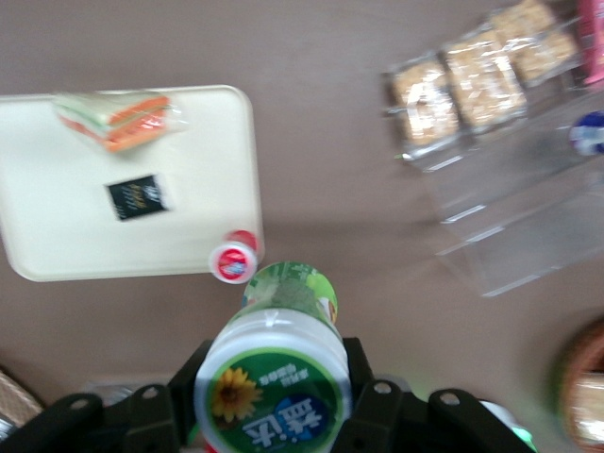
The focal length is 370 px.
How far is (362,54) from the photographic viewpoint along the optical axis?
49.4cm

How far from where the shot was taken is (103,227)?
545 mm

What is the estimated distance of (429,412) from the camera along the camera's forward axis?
0.100 metres

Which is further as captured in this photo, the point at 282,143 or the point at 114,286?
the point at 114,286

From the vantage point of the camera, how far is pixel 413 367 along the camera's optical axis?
61.9 centimetres

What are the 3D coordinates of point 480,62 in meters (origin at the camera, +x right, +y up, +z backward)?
(0.220, 0.207, -0.454)

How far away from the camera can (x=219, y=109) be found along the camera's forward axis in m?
0.506

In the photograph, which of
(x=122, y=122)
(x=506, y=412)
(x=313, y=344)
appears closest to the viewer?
(x=313, y=344)

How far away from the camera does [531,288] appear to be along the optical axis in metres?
0.585

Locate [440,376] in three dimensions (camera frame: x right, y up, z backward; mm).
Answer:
(231, -258, -624)

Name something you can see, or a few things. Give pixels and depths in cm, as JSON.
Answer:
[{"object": "green gum", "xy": [273, 374], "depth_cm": 11.5}]

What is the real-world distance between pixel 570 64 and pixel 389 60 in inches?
8.72

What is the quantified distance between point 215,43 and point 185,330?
1.434ft

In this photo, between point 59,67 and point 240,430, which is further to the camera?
point 59,67

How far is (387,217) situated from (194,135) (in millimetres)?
306

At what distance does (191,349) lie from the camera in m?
0.601

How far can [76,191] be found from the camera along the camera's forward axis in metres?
0.531

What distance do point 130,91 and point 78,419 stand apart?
19.86 inches
